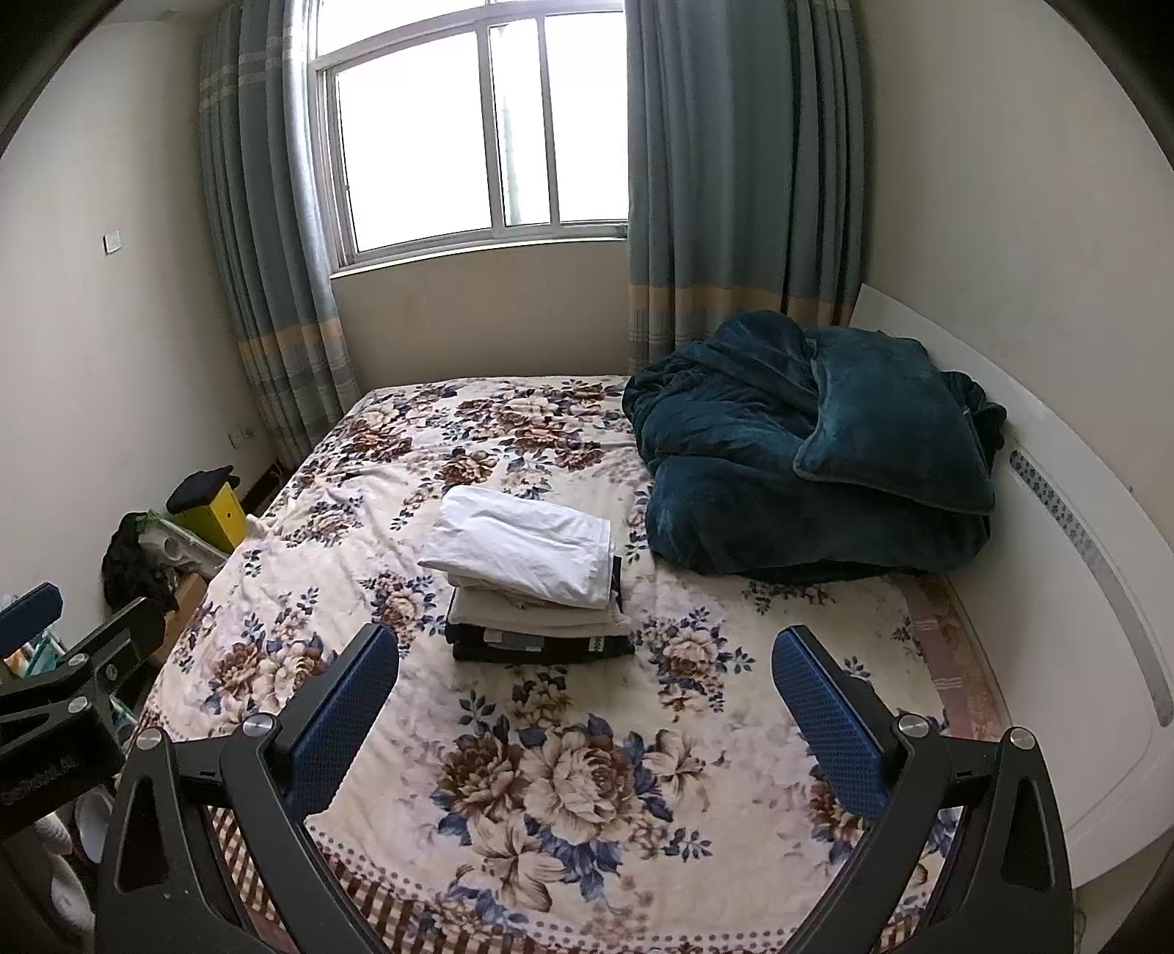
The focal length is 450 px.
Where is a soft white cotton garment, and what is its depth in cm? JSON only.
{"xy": [532, 548], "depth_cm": 69.8}
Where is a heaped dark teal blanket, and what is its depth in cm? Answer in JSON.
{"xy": [805, 455], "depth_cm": 73.3}
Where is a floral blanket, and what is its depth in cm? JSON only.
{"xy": [646, 800], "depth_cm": 52.7}
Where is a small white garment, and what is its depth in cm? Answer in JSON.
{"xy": [478, 607], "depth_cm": 67.3}
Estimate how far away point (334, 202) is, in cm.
139.0
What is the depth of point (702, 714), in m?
0.625
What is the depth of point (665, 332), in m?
1.571
